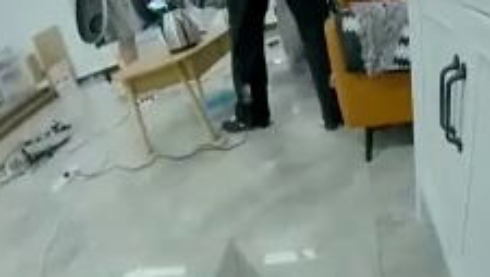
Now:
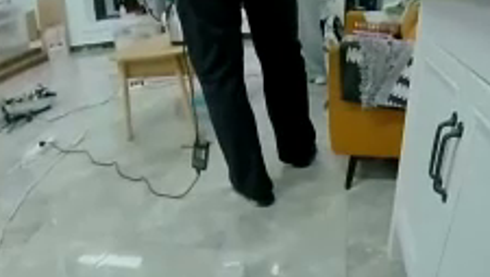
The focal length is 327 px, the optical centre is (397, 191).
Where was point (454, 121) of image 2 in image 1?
[456, 63]
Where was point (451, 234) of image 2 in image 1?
[472, 183]
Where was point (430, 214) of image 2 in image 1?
[449, 168]
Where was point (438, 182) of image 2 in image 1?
[451, 131]
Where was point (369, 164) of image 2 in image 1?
[385, 133]
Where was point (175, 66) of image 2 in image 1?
[179, 73]
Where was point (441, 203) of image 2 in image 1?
[457, 153]
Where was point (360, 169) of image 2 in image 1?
[378, 139]
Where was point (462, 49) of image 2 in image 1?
out of view
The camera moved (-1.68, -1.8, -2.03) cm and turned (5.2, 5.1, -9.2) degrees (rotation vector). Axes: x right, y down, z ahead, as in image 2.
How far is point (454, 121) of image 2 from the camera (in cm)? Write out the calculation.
Same point in image 1: (456, 63)
Lens distortion: too large to triangulate
Depth by eye ~ 44.3 cm
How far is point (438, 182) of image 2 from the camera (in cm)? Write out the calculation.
Same point in image 1: (451, 131)
Lens distortion: small
Without the rotation = (451, 131) rotated by (-5.2, -5.1, 9.2) degrees = (427, 169)
Shift in y = 169 - 182 = -13 px
Pixels from centre = 169 - 191 = -22 px
Depth = (focal length * move down - pixels from centre * move ahead) / shift = (327 * (-1.8) - (-22) * (-2.03)) / (-13) = (-588.6 - 44.66) / (-13) = -633.26 / (-13) = 48.7 cm
